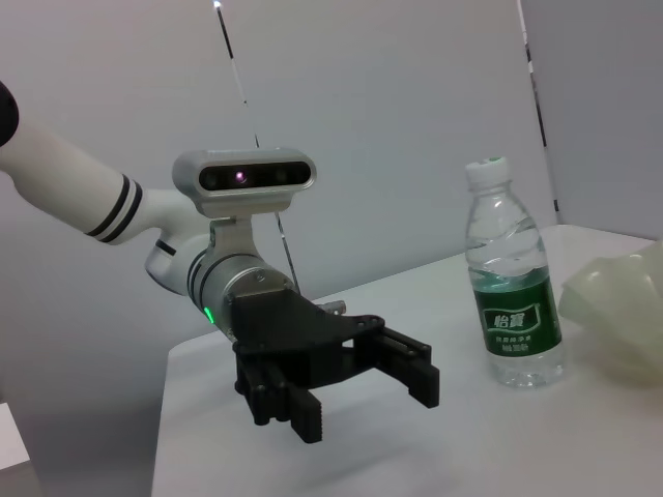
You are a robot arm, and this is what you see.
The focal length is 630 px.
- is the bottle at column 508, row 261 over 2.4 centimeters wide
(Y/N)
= Y
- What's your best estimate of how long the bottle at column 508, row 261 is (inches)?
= 7.0
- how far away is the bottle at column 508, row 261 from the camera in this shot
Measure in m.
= 0.466
